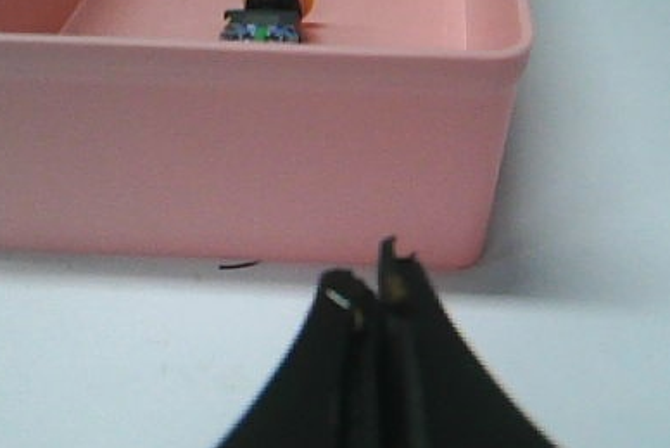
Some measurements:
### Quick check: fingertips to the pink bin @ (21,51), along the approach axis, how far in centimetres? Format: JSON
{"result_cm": 15.7}

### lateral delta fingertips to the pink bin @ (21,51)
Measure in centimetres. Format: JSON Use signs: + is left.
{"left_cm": 11.0}

